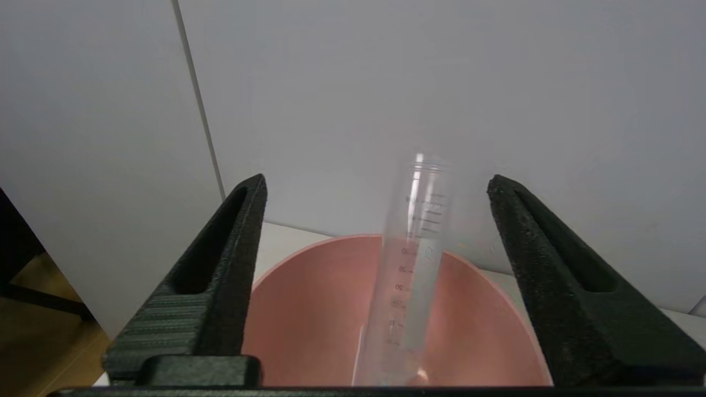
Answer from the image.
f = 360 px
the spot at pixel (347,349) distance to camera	23 cm
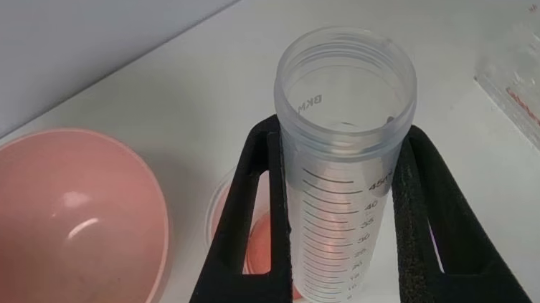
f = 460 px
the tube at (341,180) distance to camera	11 cm
